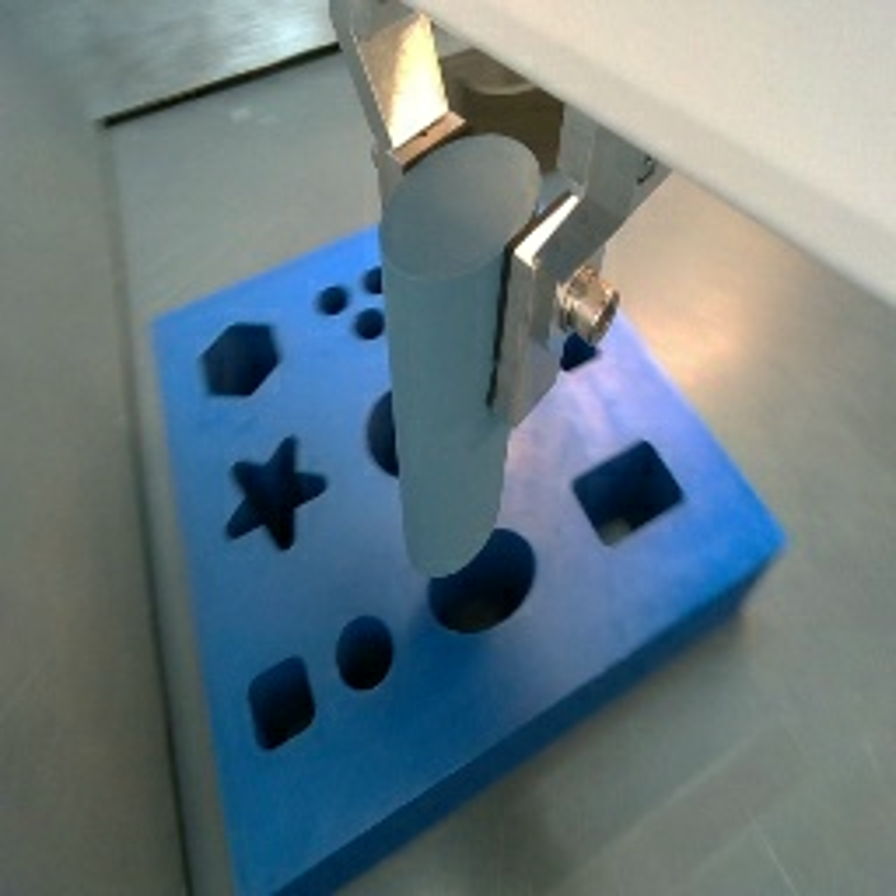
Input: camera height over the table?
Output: 248 mm
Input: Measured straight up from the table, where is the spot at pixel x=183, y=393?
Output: 48 mm
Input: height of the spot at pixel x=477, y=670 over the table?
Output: 49 mm
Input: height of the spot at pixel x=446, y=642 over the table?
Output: 49 mm
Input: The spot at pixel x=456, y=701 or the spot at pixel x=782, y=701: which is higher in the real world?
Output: the spot at pixel x=456, y=701
